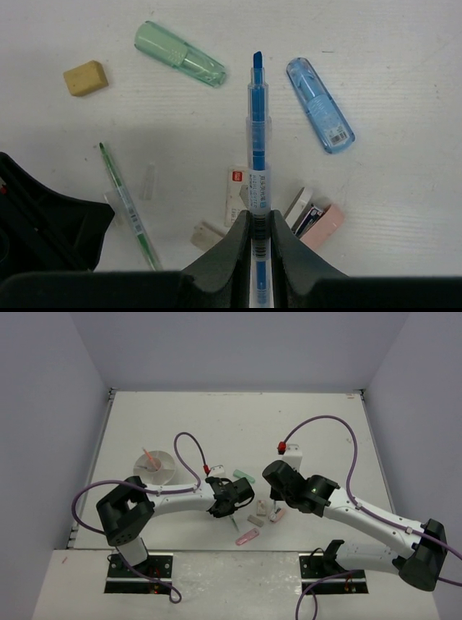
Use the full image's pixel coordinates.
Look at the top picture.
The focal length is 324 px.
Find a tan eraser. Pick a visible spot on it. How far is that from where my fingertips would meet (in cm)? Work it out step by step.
Where the fingertips would meet: at (261, 212), depth ≈ 14.9 cm
Tan eraser: at (83, 77), depth ≈ 28.7 cm
Ahead = object depth − fingertip depth = 28.7 − 14.9 = 13.8 cm
Right of the fingertips ≈ -16.0 cm
Down from the fingertips ≈ -10.4 cm
Distance = √(ahead² + right² + down²) = √(13.8² + (-16.0)² + (-10.4)²) = 23.5 cm
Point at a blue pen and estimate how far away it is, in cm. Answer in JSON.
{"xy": [257, 135], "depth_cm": 12.5}
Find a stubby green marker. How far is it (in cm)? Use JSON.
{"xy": [178, 53], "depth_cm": 27.4}
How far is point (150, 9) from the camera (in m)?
0.286
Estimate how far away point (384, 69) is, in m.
0.268
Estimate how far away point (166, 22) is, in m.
0.285
